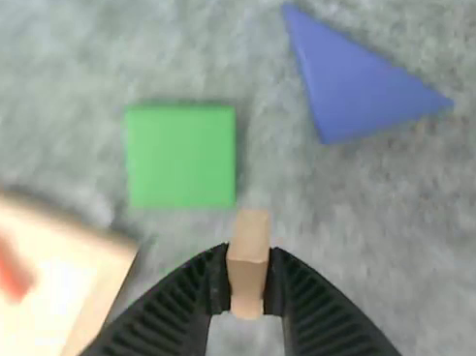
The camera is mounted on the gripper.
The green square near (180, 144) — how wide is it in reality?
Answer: Just about 3.6 cm.
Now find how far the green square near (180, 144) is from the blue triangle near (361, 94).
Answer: Approximately 6.3 cm.
